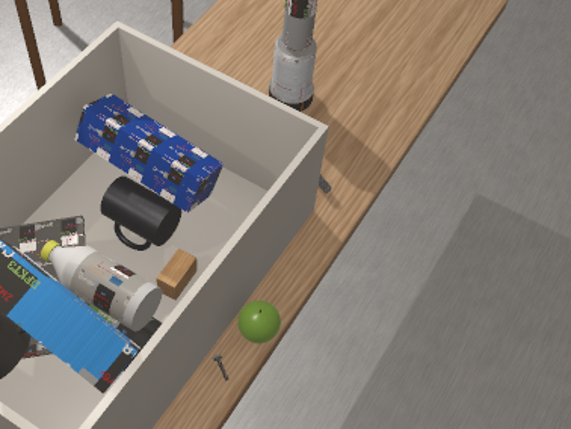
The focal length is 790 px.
> Which object, the bottle at (104, 283) or the box at (148, 151), has more distance to the camera?
the box
> i need the depth for the surface at (381, 363)
In cm, please.
189 centimetres
> If I drew a straight line from the can at (299, 11) to the surface at (213, 130), how long would it be, in cm?
24 centimetres
> Give me the depth of the can at (299, 11). In cm, please.
131 centimetres
> camera to the surface at (213, 130) distance pls
In cm, please.
134 centimetres
> Could you work out the distance between the box at (148, 151) and the bottle at (104, 283), in cm?
25 centimetres
